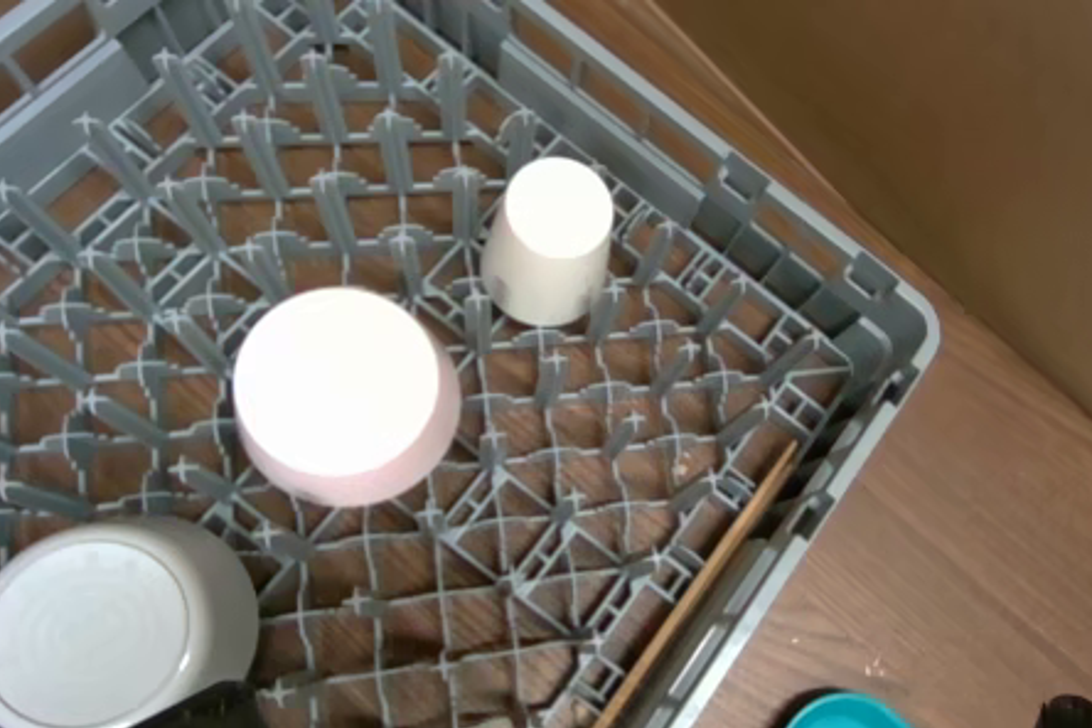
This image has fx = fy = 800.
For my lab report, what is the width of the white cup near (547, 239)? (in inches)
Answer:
2.5 inches
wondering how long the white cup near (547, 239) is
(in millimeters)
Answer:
101 millimeters
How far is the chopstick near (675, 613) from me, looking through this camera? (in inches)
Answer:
18.9 inches
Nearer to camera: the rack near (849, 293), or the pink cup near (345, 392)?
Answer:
the pink cup
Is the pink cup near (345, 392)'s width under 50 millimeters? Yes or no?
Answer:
no
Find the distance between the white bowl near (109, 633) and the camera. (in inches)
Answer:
13.8 inches
